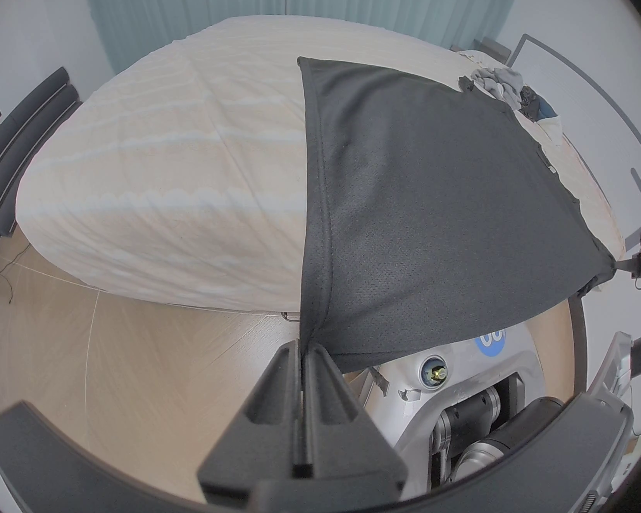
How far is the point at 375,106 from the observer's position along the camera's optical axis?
0.698ft

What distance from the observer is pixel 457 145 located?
0.211 m

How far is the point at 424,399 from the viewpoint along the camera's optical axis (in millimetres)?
252

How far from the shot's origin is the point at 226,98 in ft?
0.626

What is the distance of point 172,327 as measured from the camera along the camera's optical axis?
0.519 meters

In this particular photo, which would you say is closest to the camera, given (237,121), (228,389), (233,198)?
(233,198)

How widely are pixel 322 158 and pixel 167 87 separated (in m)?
0.303

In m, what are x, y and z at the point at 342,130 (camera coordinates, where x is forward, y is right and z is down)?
(0.182, 0.025, -0.128)

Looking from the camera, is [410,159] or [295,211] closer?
[295,211]

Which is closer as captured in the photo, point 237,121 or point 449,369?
point 237,121

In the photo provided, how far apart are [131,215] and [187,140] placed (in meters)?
0.094

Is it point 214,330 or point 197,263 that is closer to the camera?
point 197,263

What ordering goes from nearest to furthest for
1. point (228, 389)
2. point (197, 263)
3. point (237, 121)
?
point (237, 121) < point (197, 263) < point (228, 389)

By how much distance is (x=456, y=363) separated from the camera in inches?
10.64

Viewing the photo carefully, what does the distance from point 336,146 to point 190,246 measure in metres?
0.174

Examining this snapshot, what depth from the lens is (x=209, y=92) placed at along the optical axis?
189mm

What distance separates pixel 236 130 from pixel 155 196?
3.97 inches

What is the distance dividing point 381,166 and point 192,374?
698 mm

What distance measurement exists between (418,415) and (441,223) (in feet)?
0.918

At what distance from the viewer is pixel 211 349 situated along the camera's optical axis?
1.535 ft

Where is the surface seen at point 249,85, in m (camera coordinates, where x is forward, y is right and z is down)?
(0.210, -0.093, -0.236)

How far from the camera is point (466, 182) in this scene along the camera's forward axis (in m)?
0.191

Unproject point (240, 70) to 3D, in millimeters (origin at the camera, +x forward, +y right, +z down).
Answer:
(229, -123, -299)
